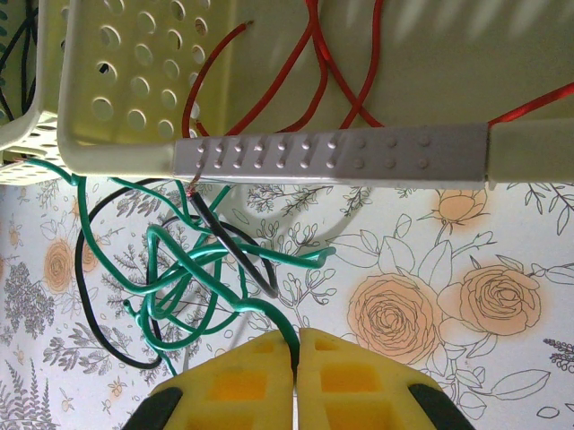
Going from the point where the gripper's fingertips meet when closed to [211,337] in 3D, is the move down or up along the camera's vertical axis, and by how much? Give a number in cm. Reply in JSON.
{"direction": "down", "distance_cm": 3.3}

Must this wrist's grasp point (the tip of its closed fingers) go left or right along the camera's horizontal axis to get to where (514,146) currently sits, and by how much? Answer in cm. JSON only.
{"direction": "right", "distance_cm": 3.8}

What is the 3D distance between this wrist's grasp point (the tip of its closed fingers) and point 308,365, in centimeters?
2.4

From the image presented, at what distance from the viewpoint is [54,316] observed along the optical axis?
10.75 inches

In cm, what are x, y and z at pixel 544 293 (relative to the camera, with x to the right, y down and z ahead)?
(9.1, 2.8, 12.3)

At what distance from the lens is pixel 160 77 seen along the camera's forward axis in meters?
0.164

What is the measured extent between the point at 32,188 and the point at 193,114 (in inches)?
8.43

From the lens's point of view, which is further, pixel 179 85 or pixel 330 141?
pixel 179 85

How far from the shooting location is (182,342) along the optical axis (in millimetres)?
185

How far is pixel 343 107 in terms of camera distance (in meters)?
0.162

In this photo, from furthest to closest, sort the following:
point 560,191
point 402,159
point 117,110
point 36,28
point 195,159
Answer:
point 36,28 > point 117,110 > point 560,191 > point 195,159 > point 402,159

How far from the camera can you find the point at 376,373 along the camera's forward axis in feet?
0.221

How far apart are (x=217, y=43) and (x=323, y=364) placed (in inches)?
7.11

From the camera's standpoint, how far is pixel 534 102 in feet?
0.402

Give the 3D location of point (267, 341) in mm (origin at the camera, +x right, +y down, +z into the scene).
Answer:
(-5, 30, 82)

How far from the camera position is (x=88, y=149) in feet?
0.401

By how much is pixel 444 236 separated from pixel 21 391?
35.1 centimetres

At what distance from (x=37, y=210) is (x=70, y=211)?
0.051 m

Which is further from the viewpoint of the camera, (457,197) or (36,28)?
(36,28)

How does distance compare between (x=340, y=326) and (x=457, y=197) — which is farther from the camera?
(x=340, y=326)

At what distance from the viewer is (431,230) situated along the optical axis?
0.469 feet

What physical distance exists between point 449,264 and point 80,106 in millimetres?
158

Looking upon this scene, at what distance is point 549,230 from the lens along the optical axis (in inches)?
4.87

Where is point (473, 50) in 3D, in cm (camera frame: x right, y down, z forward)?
(7.3, -6.5, 13.8)

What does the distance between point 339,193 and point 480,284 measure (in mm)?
69

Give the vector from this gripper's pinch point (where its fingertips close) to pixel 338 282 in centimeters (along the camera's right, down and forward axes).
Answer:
(2.1, -0.4, 6.8)

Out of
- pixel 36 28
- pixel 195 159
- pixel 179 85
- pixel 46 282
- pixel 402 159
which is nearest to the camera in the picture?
pixel 402 159
